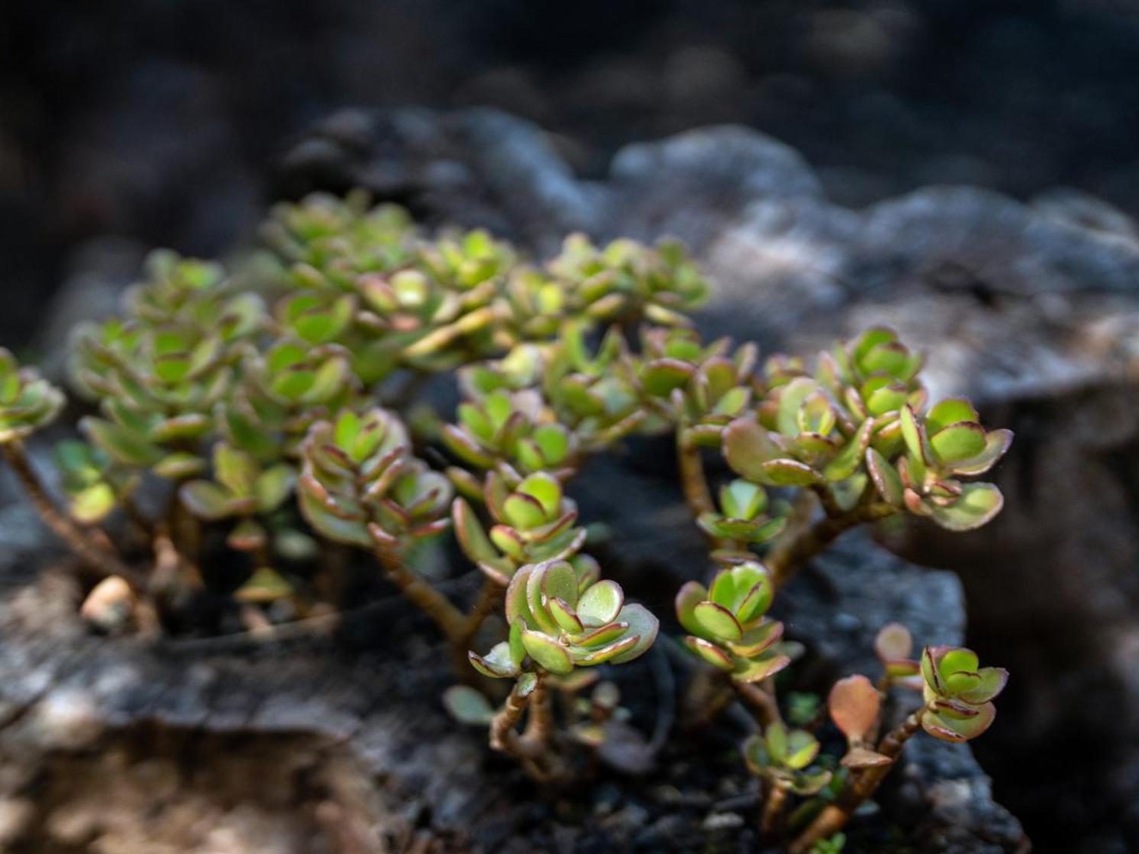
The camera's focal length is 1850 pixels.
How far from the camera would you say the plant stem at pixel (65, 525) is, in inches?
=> 29.4 in
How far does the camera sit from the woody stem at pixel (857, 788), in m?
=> 0.639 m
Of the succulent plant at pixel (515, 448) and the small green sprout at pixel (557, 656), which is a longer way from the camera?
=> the succulent plant
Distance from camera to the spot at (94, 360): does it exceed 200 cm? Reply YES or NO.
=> NO
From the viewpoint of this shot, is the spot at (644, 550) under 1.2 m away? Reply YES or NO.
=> YES
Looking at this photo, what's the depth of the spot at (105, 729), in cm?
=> 72.3 cm
